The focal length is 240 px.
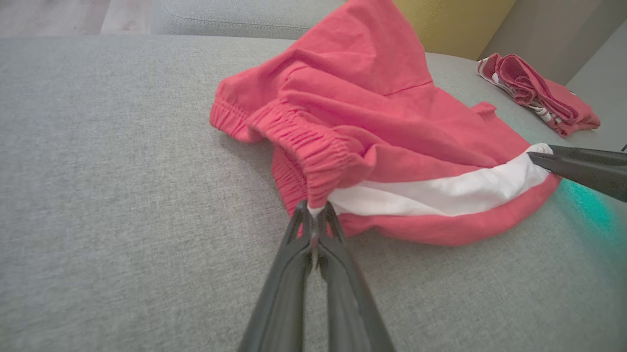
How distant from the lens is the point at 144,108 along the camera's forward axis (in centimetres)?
16.6

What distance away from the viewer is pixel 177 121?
16.3 centimetres

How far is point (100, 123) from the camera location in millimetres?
149

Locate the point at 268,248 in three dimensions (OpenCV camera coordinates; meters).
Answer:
(-0.023, 0.032, 0.122)

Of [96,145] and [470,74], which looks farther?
[470,74]

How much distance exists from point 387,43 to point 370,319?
20.8cm

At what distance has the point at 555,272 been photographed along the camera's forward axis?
0.164m

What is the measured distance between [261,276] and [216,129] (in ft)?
0.349

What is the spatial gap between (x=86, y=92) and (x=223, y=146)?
0.115 meters

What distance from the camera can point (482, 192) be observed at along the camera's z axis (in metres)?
0.151

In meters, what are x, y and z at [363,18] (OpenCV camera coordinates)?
(0.038, -0.130, 0.180)

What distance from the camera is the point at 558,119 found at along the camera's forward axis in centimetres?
30.7

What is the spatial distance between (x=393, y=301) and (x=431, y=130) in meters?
0.108

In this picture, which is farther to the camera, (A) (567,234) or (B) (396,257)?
(A) (567,234)

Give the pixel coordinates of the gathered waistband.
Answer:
(303, 141)

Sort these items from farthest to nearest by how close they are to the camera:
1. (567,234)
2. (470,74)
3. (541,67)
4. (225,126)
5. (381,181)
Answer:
1. (541,67)
2. (470,74)
3. (567,234)
4. (225,126)
5. (381,181)

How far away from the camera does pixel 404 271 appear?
134 millimetres

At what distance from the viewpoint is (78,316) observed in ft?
0.291
